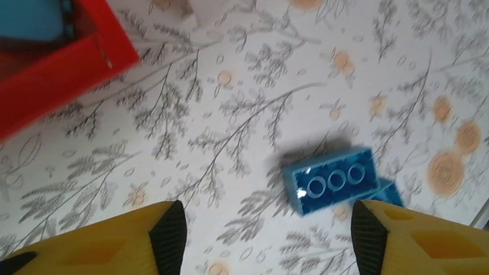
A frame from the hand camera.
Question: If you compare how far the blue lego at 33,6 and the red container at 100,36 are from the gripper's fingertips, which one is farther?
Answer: The blue lego

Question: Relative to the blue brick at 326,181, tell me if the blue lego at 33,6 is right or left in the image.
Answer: Left

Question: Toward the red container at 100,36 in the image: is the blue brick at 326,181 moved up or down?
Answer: Up

